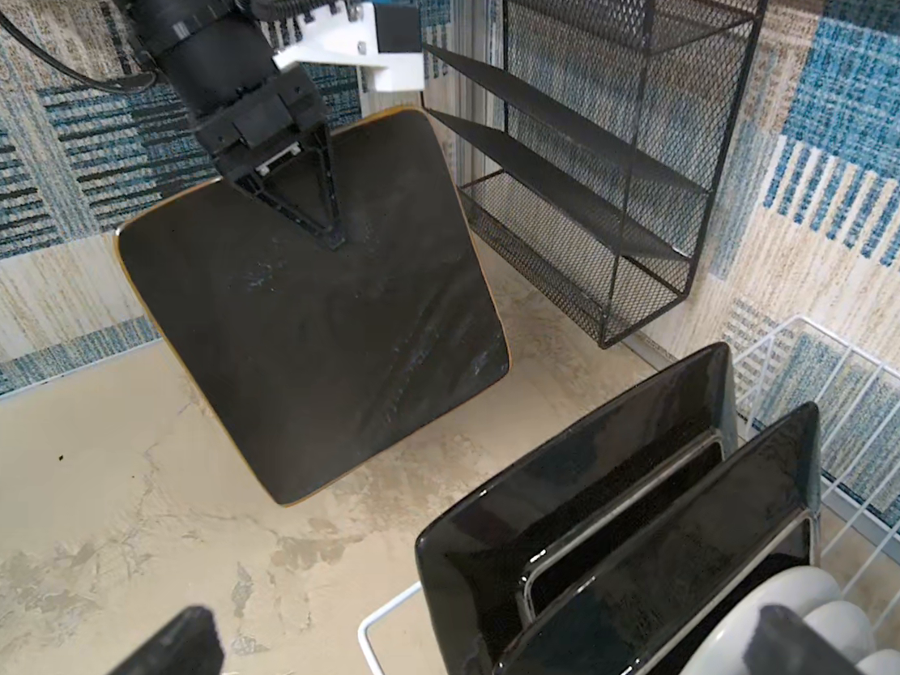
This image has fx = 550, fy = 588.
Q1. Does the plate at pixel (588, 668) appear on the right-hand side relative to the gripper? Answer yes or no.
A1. Yes

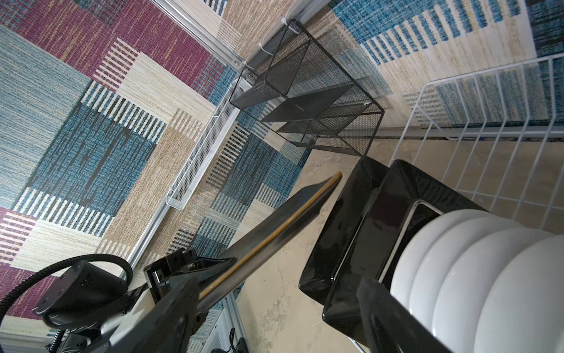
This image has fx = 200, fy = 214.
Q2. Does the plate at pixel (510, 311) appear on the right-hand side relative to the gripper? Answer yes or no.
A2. Yes

